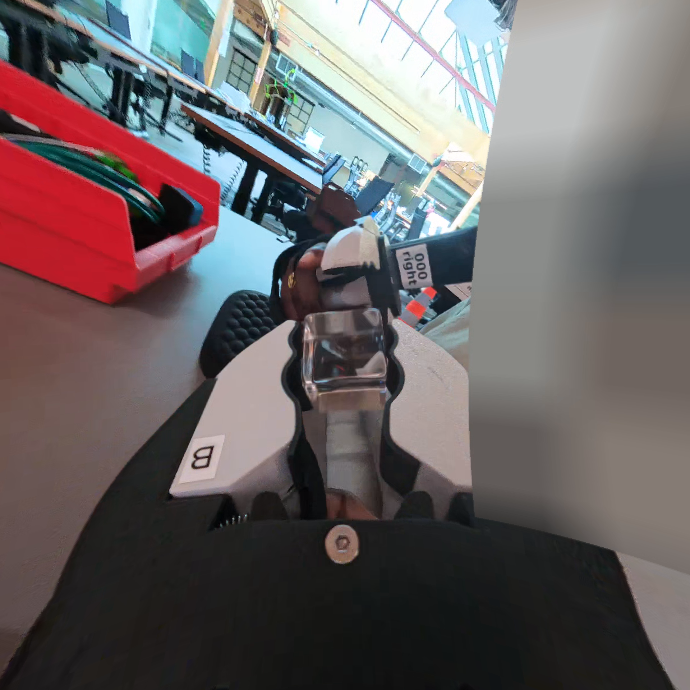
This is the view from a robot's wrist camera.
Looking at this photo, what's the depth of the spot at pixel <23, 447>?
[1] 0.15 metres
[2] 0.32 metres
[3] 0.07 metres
1
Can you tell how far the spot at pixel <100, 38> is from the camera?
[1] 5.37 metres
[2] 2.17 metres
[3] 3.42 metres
2
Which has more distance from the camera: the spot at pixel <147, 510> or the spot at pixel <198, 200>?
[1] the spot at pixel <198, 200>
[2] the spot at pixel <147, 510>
1
